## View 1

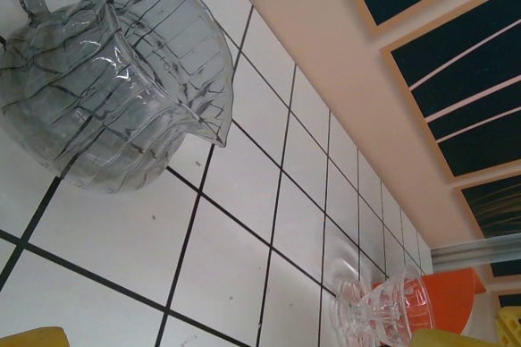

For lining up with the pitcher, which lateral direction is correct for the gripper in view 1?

Left.

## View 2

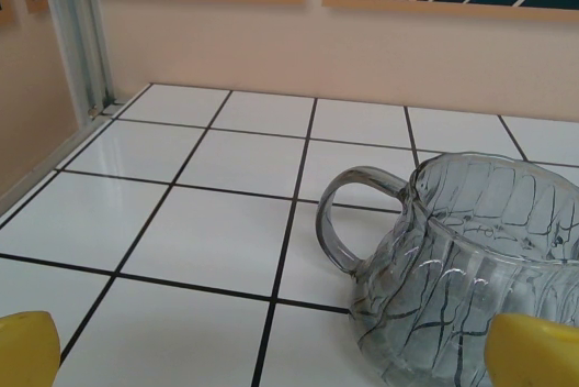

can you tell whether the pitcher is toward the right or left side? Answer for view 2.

Right.

